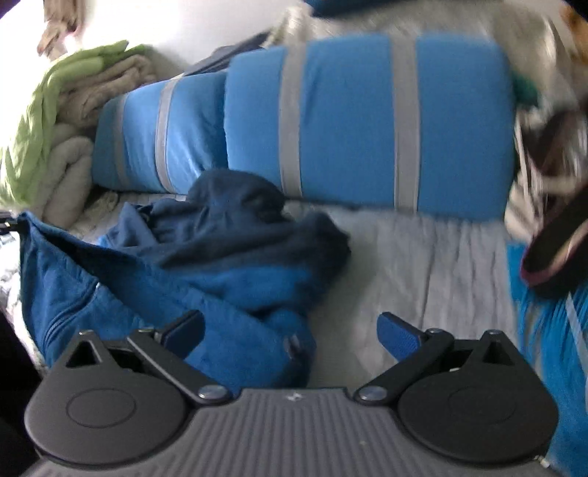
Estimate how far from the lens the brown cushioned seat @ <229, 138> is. Can't see any brown cushioned seat.
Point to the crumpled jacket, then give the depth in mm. <205, 264>, 341 mm
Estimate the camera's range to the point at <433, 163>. 379 mm.
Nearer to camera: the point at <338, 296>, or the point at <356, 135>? The point at <338, 296>.
